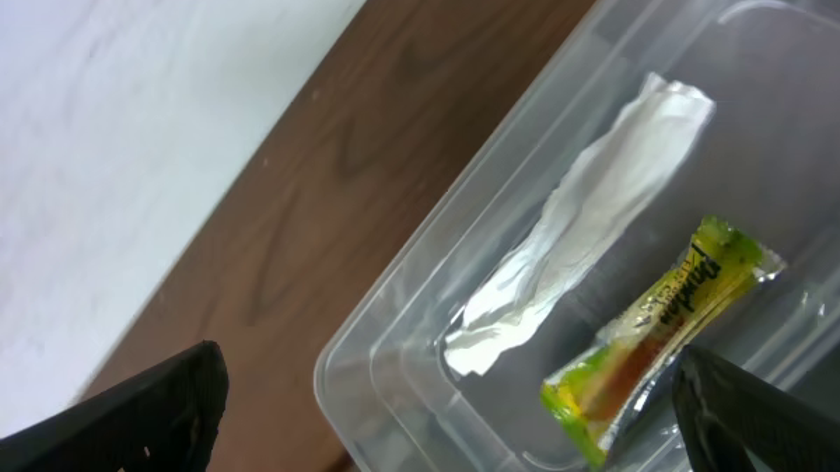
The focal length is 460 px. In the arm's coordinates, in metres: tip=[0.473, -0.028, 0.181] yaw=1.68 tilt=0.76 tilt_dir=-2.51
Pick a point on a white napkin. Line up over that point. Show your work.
White napkin: at (623, 168)
Going straight down, the gripper lands at: (583, 342)
Error right in the picture ~ 0.030 m
Error up in the picture ~ 0.092 m
Picture right, in the arm's axes = (cos(yaw), sin(yaw)) = (cos(1.68), sin(1.68)) = (-0.109, 0.994)
Picture up, in the arm's axes = (-sin(yaw), cos(yaw)) = (-0.994, -0.109)
Move = error right * picture right + error up * picture up = 0.030 * (-0.109, 0.994) + 0.092 * (-0.994, -0.109) = (-0.095, 0.020) m
Target = tip + move = (0.473, -0.028) + (-0.095, 0.020) = (0.378, -0.008) m
Length of the move = sqrt((-0.095)**2 + 0.020**2) = 0.097 m
Lined up before the move (within 0.02 m)? 0.097 >= 0.02, so no
